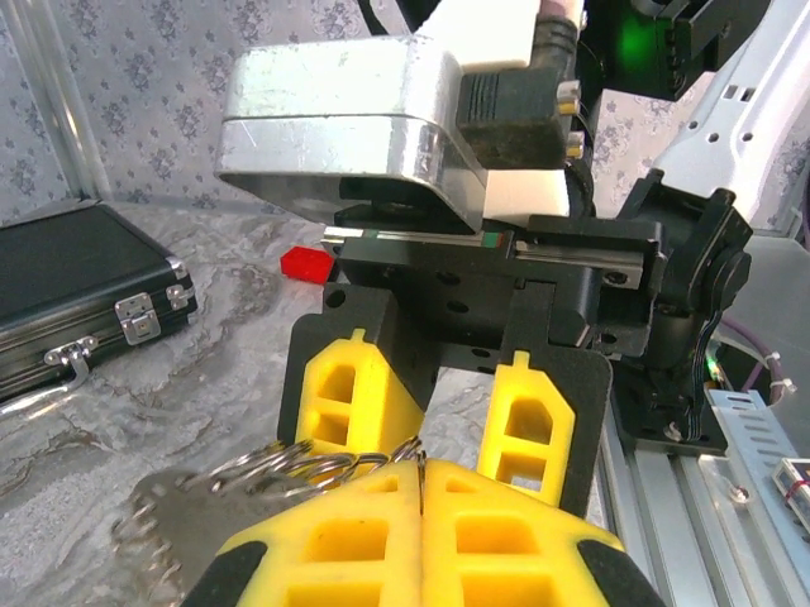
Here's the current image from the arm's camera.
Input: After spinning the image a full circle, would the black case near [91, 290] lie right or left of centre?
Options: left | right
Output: left
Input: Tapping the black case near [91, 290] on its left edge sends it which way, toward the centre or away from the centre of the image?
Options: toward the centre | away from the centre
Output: toward the centre
